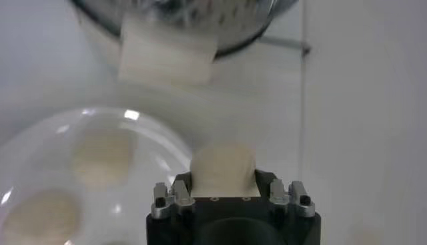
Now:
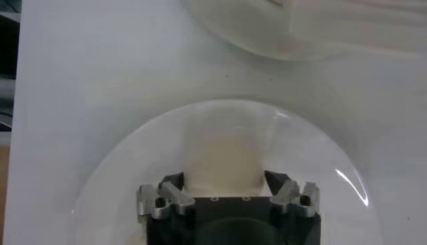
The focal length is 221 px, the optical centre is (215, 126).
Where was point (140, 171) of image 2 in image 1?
[40, 147]
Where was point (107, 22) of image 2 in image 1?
[23, 39]
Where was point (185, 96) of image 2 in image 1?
[82, 97]
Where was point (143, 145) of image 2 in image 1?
[43, 128]
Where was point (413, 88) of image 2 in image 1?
[241, 105]
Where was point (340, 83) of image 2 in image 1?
[195, 98]
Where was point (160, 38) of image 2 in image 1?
[67, 56]
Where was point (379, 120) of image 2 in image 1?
[219, 123]
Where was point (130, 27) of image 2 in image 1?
[43, 45]
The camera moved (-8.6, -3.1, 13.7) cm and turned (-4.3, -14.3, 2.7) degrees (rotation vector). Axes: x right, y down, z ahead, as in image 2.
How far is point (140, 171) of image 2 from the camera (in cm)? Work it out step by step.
Match in image 1: (40, 147)
Lens distortion: small
Corrected for the turn = (40, 147) rotated by (4.3, 14.3, -2.7) degrees = (117, 134)
Disparity in y = 134 − 171 = -37 px
Pixels from centre = 134 − 126 = 8 px
Depth = (focal length × move down − pixels from centre × move ahead) ÷ disparity = (221 × (-3.1) − 8 × 13.7) ÷ (-37) = (-685.1 − 109.6) ÷ (-37) = -794.7 ÷ (-37) = 21.5 cm
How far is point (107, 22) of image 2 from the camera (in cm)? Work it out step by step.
Match in image 1: (23, 39)
Lens distortion: small
Corrected for the turn = (23, 39) rotated by (4.3, 14.3, -2.7) degrees = (97, 42)
Disparity in y = 42 − 22 = 20 px
Pixels from centre = 42 − 126 = -84 px
Depth = (focal length × move down − pixels from centre × move ahead) ÷ disparity = (221 × (-3.1) − (-84) × 13.7) ÷ 20 = (-685.1 − (-1150.8)) ÷ 20 = 465.7 ÷ 20 = 23.3 cm
